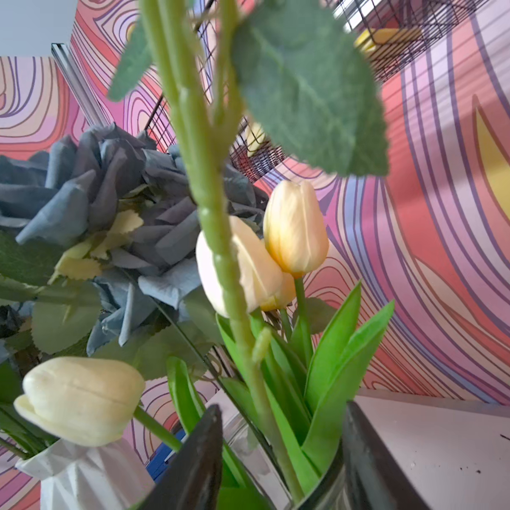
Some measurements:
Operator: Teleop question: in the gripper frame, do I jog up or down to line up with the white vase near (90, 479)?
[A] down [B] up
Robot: [A]
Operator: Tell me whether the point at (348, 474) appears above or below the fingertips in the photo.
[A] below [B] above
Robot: [A]
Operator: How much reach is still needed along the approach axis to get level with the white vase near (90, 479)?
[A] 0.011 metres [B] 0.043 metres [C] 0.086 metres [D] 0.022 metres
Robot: [C]
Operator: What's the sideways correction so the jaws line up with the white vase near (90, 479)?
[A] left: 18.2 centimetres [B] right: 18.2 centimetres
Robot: [A]
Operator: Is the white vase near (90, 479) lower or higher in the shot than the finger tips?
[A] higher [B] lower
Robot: [B]
